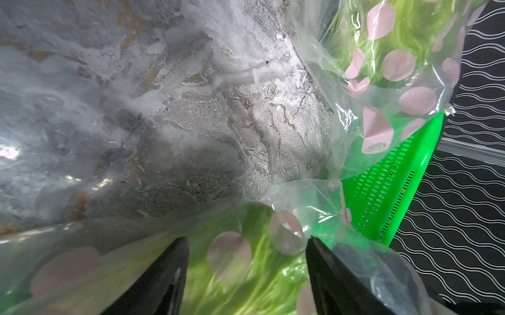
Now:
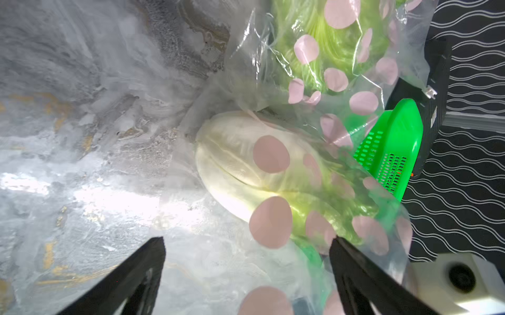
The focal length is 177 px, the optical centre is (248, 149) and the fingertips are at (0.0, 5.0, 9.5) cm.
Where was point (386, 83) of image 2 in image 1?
[448, 85]
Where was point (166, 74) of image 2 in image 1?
[242, 22]
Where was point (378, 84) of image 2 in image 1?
[442, 82]
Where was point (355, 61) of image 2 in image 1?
[430, 47]
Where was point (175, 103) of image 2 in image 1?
[243, 58]
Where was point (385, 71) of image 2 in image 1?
[449, 72]
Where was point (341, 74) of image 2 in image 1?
[409, 58]
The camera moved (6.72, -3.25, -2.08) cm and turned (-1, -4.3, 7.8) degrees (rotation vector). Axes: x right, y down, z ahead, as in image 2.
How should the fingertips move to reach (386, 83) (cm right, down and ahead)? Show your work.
In image 1: (448, 85)
Lens distortion: small
With the camera's turn undone = (448, 85) rotated by (1, 4.3, -7.8) degrees = (471, 45)
Parallax in x = 471 - 386 = 85 px
Pixels from centre = 471 - 248 = 223 px
Depth = (focal length × move right - pixels from centre × move ahead) / parallax = (177 × 6.72 - 223 × (-2.08)) / 85 = (1189.44 - (-463.84)) / 85 = 1653.28 / 85 = 19.5 cm
Right of the camera ≈ 15.3 cm
Down from the camera ≈ -6.7 cm
Offset = (right, down, depth) - fingertips = (15.3, -6.7, 19.5) - (0.0, 5.0, 9.5) = (15.3, -11.7, 10.0) cm
Between the fingers? no
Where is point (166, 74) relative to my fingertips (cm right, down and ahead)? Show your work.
In image 1: (242, 22)
Lens distortion: small
With the camera's turn undone = (242, 22) rotated by (1, 4.3, -7.8) degrees = (238, 19)
Parallax in x = 238 - 166 = 72 px
Pixels from centre = 238 - 248 = -10 px
Depth = (focal length × move right - pixels from centre × move ahead) / parallax = (177 × 6.72 - (-10) × (-2.08)) / 72 = (1189.44 - 20.8) / 72 = 1168.64 / 72 = 16.2 cm
Right of the camera ≈ -7.5 cm
Down from the camera ≈ -6.4 cm
Offset = (right, down, depth) - fingertips = (-7.5, -6.4, 16.2) - (0.0, 5.0, 9.5) = (-7.5, -11.4, 6.7) cm
Between the fingers? no
